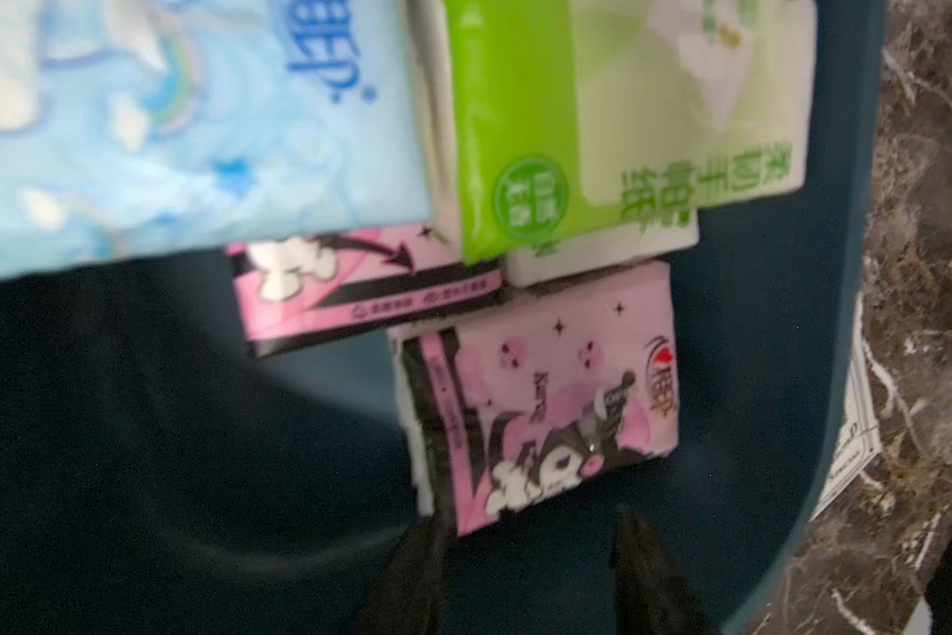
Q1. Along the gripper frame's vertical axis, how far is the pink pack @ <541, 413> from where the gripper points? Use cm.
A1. 1.1 centimeters up.

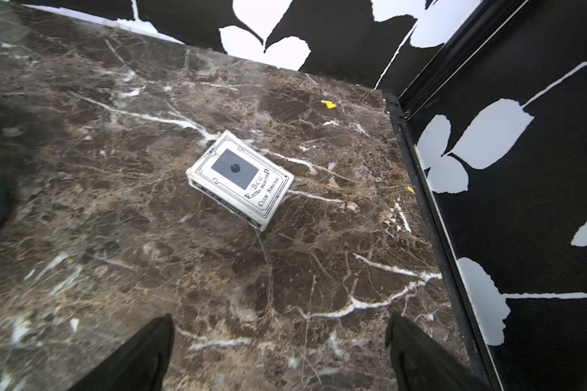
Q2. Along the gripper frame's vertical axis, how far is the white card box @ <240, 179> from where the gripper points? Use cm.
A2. 0.5 centimeters up.

